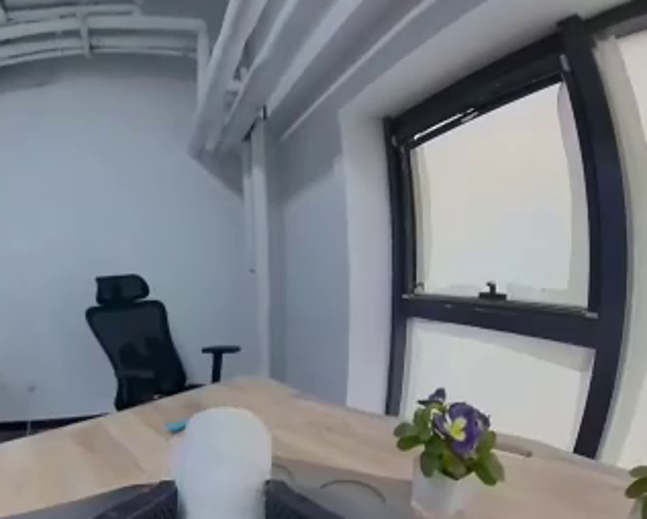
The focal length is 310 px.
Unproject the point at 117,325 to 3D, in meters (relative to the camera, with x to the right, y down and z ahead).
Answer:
(-1.089, 0.326, 1.367)

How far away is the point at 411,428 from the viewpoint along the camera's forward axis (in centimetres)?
34.8

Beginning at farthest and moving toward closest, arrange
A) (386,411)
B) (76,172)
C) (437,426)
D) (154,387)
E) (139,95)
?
(139,95)
(76,172)
(386,411)
(154,387)
(437,426)

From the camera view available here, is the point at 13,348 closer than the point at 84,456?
No

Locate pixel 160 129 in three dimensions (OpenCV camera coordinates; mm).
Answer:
(-1141, -1037, 2083)

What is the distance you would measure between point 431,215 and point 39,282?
2425 millimetres

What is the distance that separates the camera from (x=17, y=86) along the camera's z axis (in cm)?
154.0

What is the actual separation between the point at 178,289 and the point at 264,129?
124.2 centimetres

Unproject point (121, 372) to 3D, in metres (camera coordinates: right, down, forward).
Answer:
(-0.833, 0.461, 1.035)

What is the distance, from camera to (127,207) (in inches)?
75.52

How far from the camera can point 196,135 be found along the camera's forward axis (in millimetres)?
1959

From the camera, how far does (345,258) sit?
4.831ft

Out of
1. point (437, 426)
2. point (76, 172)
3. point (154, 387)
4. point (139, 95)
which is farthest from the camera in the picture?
point (139, 95)

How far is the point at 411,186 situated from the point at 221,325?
1577 millimetres

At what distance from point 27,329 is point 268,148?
2140 millimetres

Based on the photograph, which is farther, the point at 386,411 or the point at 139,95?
the point at 139,95

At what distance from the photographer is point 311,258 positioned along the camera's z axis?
70.35 inches

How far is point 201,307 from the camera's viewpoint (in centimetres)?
212.5

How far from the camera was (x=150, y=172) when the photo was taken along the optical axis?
2.020 m

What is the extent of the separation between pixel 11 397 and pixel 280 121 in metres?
2.753

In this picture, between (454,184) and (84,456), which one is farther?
(454,184)

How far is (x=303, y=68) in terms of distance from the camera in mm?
1480

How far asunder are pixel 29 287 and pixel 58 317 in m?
0.315
